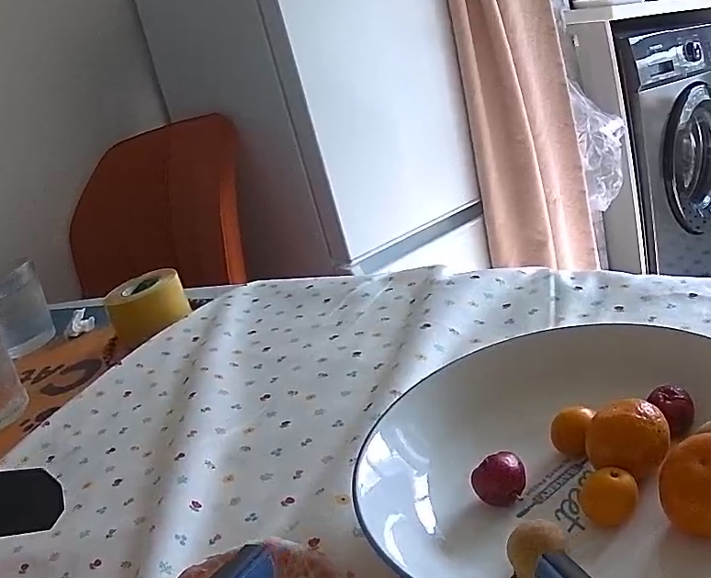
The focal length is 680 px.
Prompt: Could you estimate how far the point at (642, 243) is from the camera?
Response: 65.1 inches.

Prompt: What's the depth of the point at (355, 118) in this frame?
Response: 44.5 inches.

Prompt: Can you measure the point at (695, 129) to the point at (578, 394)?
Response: 65.9 inches.

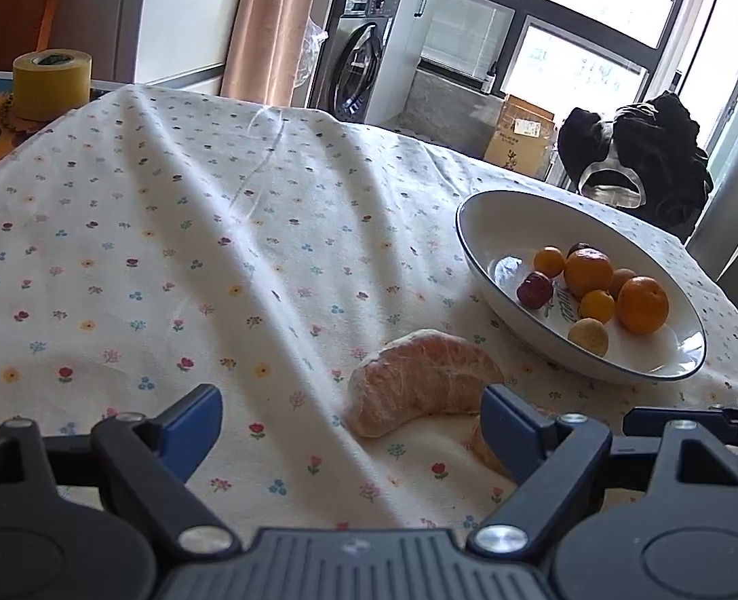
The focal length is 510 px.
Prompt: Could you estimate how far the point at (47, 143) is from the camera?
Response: 12.3 inches.

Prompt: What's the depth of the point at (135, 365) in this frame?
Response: 8.2 inches.

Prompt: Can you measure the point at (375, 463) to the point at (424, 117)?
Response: 112.9 inches.

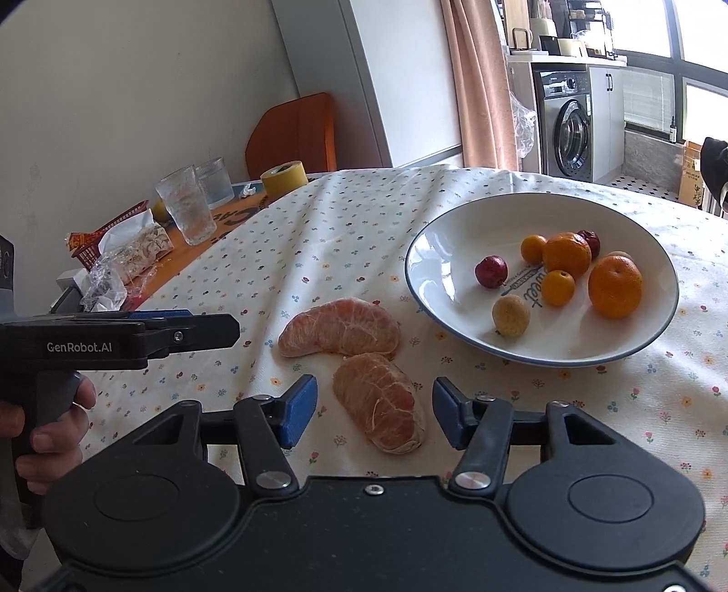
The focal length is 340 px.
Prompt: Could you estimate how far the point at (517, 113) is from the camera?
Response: 45.5 inches.

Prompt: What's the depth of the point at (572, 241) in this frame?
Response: 8.6 inches.

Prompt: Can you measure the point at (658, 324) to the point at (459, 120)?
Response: 45.7 inches.

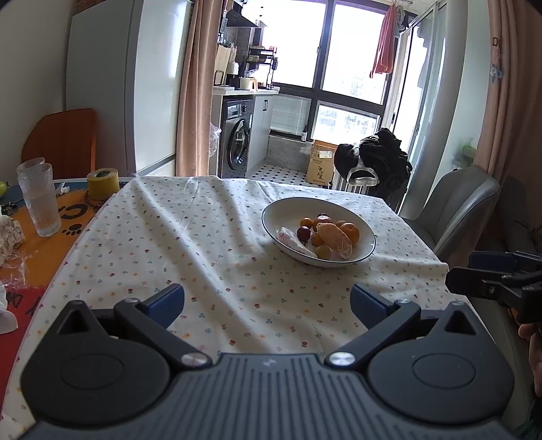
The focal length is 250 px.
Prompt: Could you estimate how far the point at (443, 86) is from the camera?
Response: 38.0 inches.

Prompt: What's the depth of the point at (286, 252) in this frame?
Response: 15.5 inches.

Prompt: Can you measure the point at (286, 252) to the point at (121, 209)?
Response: 13.3 inches.

